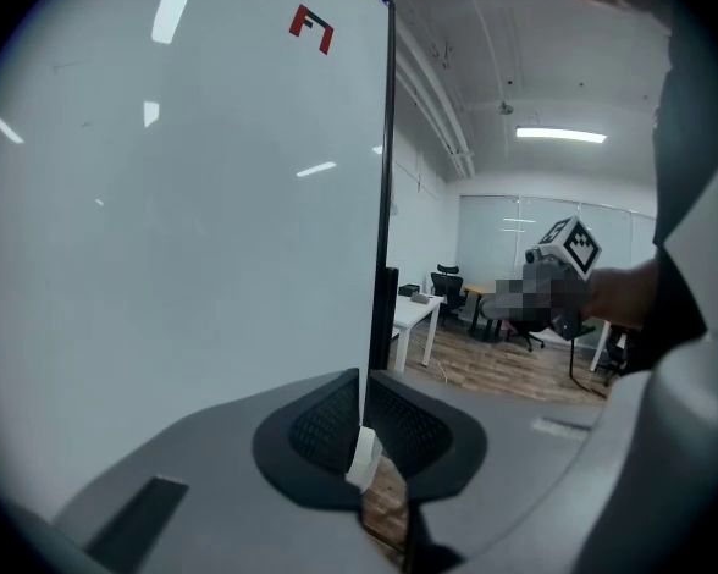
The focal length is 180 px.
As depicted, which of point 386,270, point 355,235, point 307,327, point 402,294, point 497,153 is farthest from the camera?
point 497,153

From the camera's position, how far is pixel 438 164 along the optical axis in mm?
2640

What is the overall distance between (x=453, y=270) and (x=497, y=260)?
1016 millimetres

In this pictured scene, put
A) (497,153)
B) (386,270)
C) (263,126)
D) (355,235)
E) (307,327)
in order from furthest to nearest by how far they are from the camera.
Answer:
(497,153), (386,270), (355,235), (307,327), (263,126)

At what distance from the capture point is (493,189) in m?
2.603

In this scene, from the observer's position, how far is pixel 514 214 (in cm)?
246.9

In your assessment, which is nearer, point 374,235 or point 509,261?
point 374,235

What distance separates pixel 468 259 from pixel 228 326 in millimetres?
3670

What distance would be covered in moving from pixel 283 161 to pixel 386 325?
0.226m

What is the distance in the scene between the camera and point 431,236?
2.696m

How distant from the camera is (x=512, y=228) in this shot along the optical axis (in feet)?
8.314

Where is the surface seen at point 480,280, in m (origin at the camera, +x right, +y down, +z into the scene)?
(2.189, -0.108, 2.977)

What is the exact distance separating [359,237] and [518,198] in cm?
378.5

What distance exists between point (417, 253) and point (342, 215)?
2410 millimetres

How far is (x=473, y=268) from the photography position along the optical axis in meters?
3.036

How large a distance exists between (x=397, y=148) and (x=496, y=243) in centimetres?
235.7

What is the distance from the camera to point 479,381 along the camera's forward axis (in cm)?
159.4

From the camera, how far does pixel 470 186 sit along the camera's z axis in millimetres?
2834

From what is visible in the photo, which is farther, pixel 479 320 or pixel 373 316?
pixel 479 320

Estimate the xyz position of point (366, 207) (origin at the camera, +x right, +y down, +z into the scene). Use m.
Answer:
(0.009, -0.088, 0.191)

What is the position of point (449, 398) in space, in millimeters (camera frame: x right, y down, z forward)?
(37, 46, 65)

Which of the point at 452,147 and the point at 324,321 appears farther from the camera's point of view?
the point at 452,147

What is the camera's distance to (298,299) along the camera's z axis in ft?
0.475
